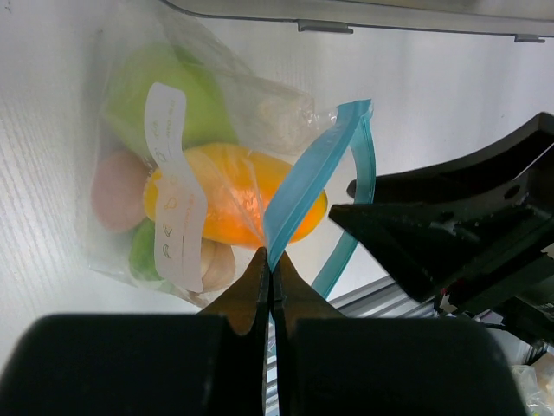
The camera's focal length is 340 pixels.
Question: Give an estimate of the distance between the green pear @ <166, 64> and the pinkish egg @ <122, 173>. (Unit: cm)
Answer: 8.5 centimeters

